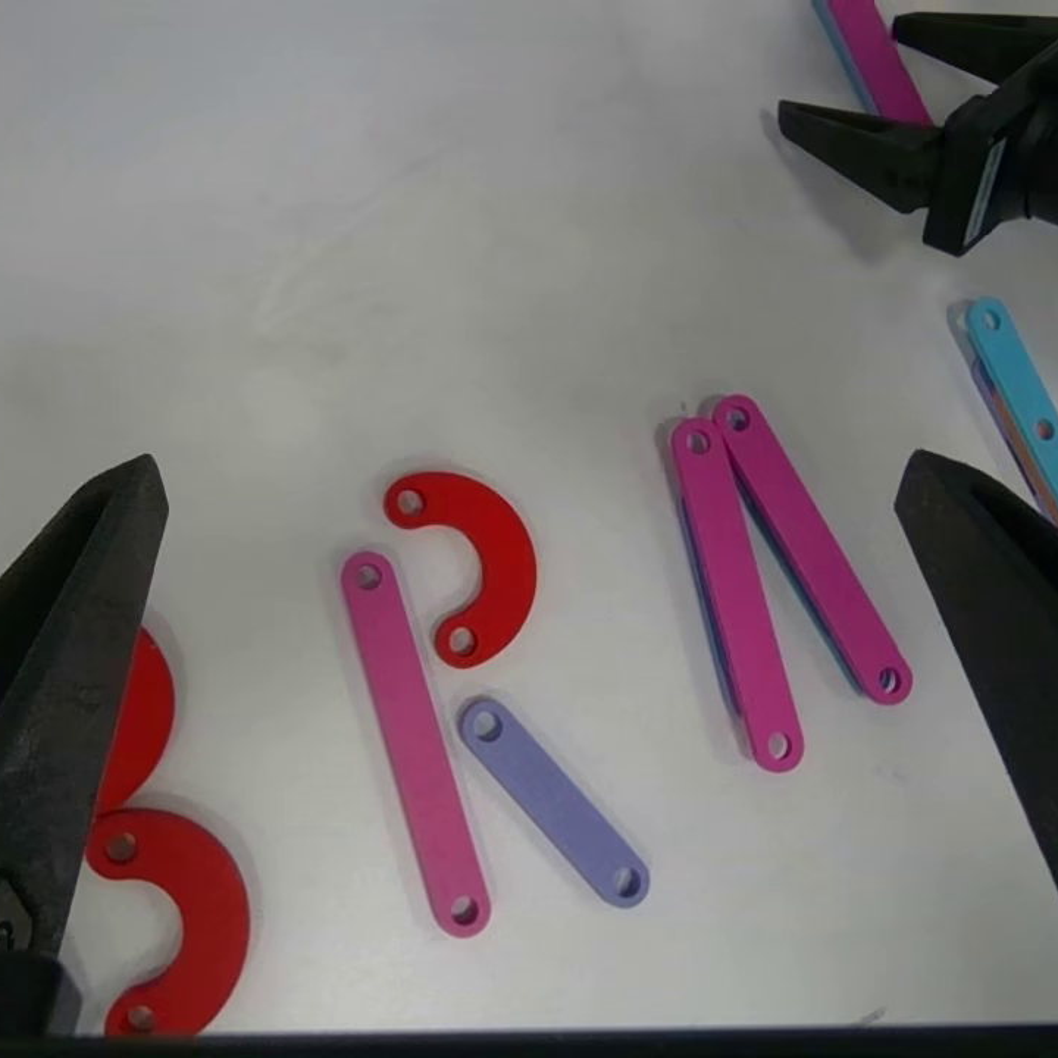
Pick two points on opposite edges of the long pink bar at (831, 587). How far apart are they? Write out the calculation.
Real size ≈ 13.0 cm
Edges: (724, 400), (897, 701)
Size in pixels = √((897 - 724)² + (701 - 400)²) = 347 px
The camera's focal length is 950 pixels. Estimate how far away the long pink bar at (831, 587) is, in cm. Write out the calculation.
Distance from the camera = focal length × real size / size in pixels = 950 × 13.0 / 347 = 35.6 cm
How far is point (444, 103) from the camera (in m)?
0.36
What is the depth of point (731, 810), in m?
0.34
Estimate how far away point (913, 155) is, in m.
0.34
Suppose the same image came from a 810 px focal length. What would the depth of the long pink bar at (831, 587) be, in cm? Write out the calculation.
Distance from the camera = focal length × real size / size in pixels = 810 × 13.0 / 347 = 30.3 cm
